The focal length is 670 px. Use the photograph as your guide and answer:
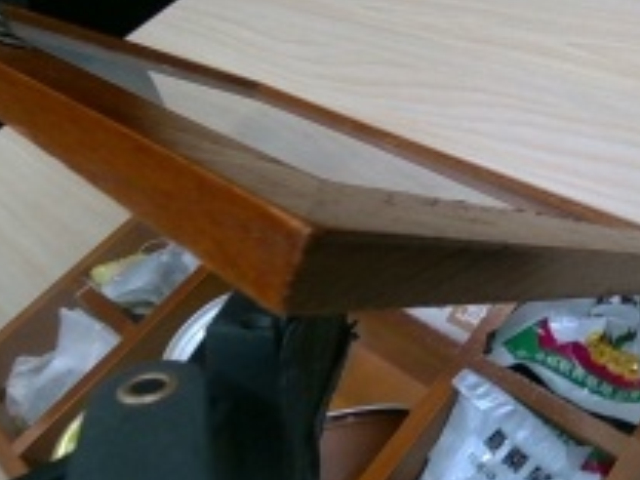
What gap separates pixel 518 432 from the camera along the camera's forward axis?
20.2cm

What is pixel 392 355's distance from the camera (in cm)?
28.0

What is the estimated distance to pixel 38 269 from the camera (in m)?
0.437

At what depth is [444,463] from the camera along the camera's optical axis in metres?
0.216

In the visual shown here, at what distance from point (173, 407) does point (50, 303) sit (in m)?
0.281

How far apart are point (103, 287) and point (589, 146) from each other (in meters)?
0.244

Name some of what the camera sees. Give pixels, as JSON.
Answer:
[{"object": "lid", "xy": [256, 198]}]

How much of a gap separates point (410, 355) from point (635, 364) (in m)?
0.084

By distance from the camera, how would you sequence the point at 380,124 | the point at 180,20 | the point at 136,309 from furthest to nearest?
1. the point at 180,20
2. the point at 380,124
3. the point at 136,309

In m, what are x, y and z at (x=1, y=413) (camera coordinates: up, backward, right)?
(-0.072, -0.309, -0.129)

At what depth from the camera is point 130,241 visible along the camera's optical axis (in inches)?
13.67

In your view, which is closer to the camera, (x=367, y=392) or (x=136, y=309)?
(x=367, y=392)

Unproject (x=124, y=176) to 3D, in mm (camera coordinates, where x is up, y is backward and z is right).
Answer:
(7, -82, -22)

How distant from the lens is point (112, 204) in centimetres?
45.4

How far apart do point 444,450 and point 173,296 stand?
0.137 m

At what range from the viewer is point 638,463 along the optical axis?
0.177 meters

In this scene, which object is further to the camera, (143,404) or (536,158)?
(536,158)

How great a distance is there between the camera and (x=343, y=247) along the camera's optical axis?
2.47 inches
